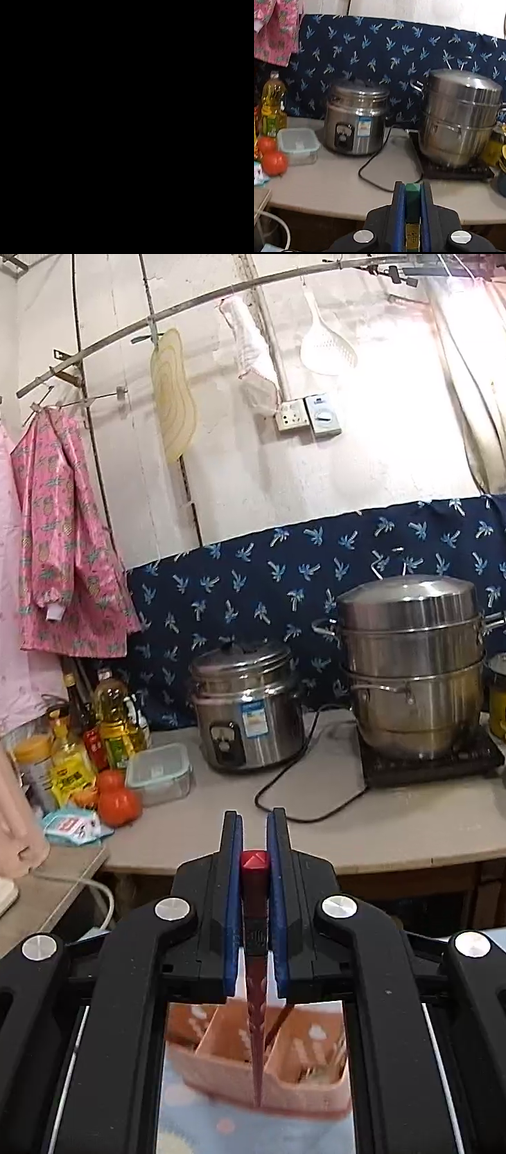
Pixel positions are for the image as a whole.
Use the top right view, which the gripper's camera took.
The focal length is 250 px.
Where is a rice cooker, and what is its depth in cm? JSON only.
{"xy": [357, 122], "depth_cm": 85.9}
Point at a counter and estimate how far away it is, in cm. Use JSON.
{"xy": [339, 184], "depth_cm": 74.1}
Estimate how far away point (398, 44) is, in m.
1.06
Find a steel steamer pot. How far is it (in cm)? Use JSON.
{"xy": [463, 120], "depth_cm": 80.8}
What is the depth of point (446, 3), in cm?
112.7
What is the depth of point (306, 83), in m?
1.10
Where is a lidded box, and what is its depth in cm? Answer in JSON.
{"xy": [299, 146], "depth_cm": 78.4}
